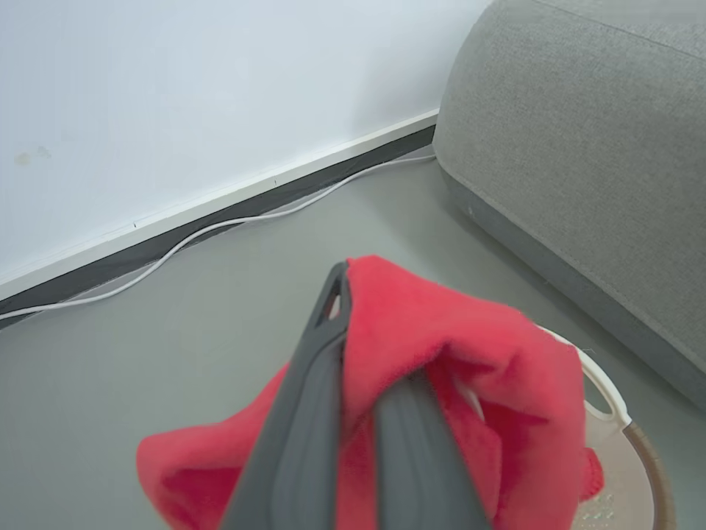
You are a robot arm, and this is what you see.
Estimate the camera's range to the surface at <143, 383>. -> 14.9 inches
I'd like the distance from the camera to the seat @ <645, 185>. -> 11.3 inches
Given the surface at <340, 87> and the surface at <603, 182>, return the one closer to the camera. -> The surface at <603, 182>
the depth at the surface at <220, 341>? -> 16.2 inches
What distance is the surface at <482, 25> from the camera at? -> 14.5 inches
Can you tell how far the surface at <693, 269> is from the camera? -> 11.2 inches
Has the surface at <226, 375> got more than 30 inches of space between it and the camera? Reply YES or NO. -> NO
